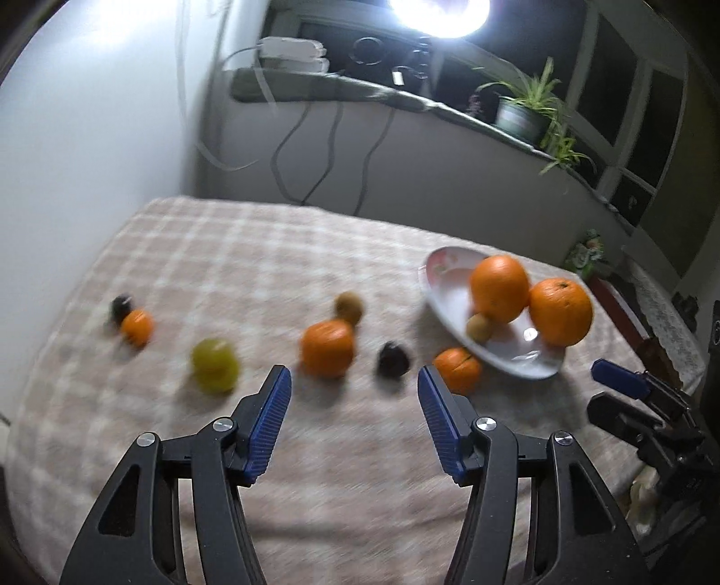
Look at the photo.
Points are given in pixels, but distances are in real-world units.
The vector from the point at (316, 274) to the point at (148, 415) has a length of 0.189 meters.
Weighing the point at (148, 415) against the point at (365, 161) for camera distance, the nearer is the point at (148, 415).
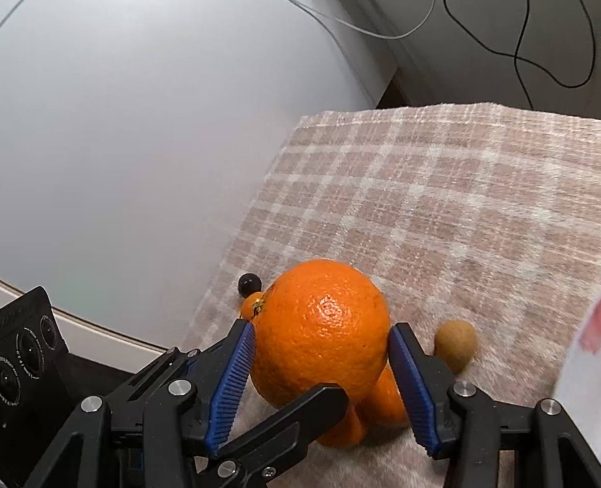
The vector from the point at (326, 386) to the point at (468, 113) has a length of 0.235 meters.
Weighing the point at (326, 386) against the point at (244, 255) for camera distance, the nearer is the point at (326, 386).
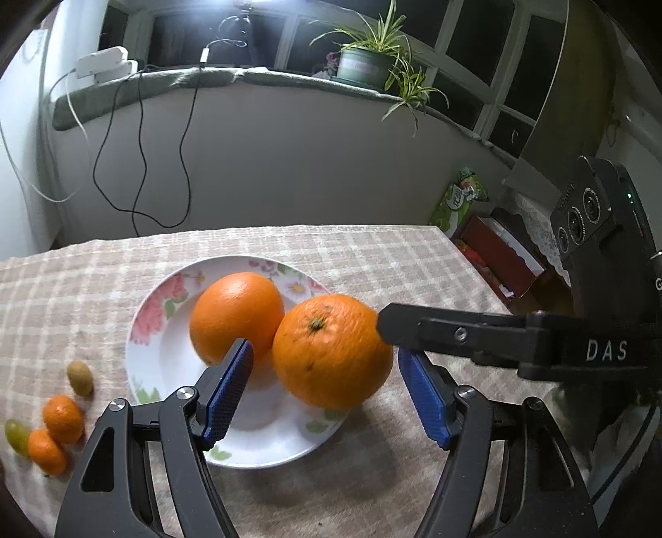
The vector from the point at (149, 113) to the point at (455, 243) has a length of 0.947 meters.
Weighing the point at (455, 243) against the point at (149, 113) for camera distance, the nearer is the point at (149, 113).
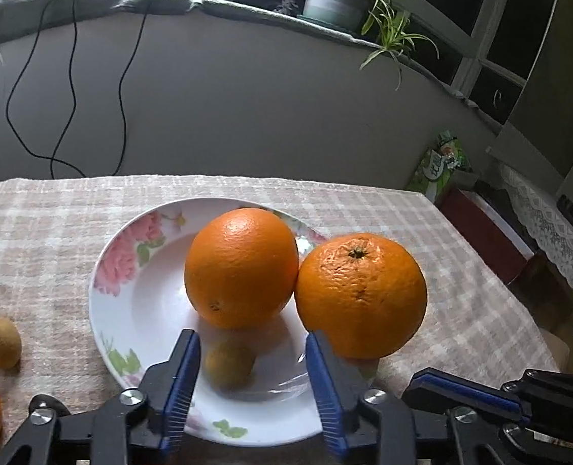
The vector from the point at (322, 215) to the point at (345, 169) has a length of 0.496 meters.
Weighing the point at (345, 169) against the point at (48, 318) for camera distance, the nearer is the point at (48, 318).
